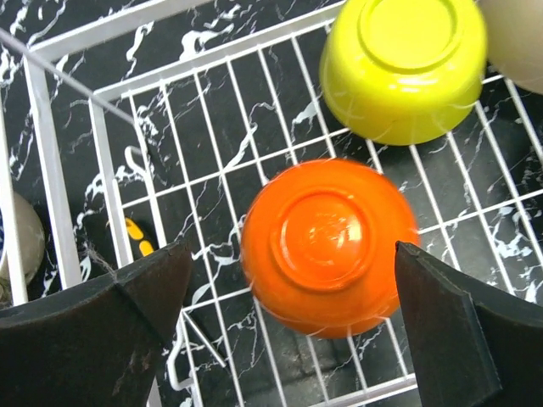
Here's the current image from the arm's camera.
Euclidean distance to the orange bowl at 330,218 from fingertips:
2.1 inches.
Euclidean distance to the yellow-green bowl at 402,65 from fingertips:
5.1 inches.
